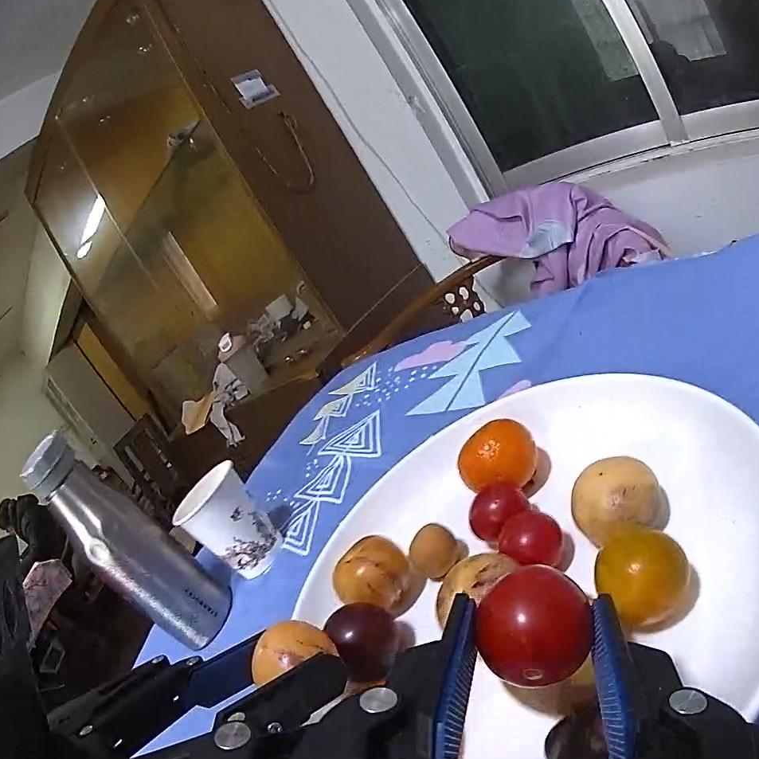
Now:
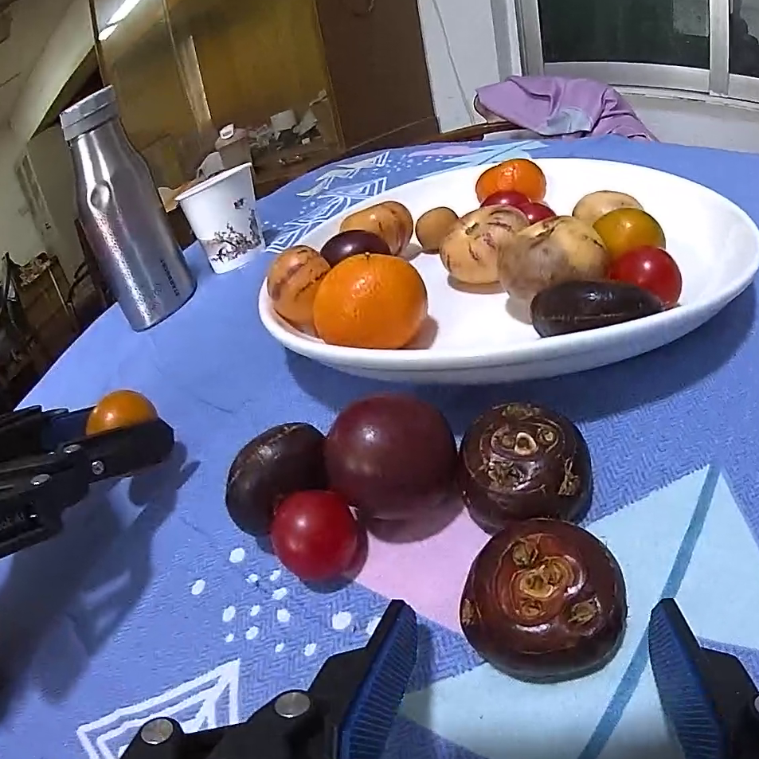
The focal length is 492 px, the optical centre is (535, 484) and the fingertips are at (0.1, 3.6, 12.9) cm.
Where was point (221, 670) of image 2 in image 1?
out of view
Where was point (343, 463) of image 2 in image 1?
out of view
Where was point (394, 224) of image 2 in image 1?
[384, 579]
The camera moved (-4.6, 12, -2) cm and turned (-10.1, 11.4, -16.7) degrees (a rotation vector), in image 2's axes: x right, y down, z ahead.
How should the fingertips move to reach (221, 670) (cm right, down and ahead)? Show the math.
In image 1: out of view, so can't triangulate
Depth ~ 12.5 cm
Right of the camera ~ -10.0 cm
Down from the camera ~ 5.9 cm
From the fingertips = (right, down, depth) - fingertips = (-10.0, 5.9, 12.5) - (0.1, 3.6, 12.9) = (-10.1, 2.3, -0.4) cm
Between the fingers? no
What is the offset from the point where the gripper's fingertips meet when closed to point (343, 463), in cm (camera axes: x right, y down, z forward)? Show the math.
In image 1: out of view, so can't triangulate
Depth ~ 13.1 cm
Right of the camera ~ -5.4 cm
Down from the camera ~ -0.6 cm
From the fingertips = (right, down, depth) - fingertips = (-5.4, -0.6, 13.1) - (0.1, 3.6, 12.9) = (-5.5, -4.2, 0.2) cm
Between the fingers? no
